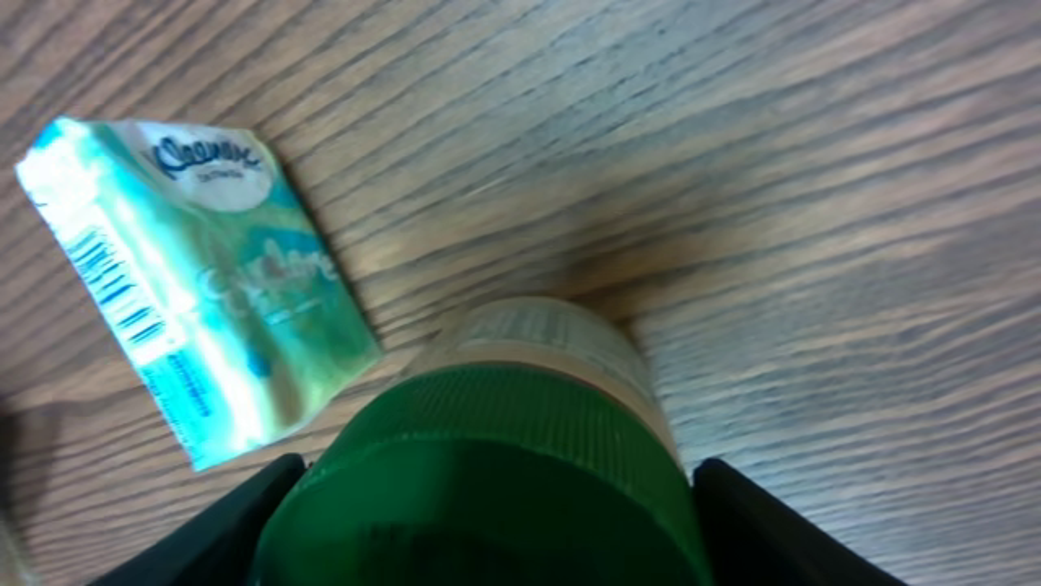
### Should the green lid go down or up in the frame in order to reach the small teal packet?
up

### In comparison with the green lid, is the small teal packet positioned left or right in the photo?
left

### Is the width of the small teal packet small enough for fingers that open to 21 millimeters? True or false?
False.

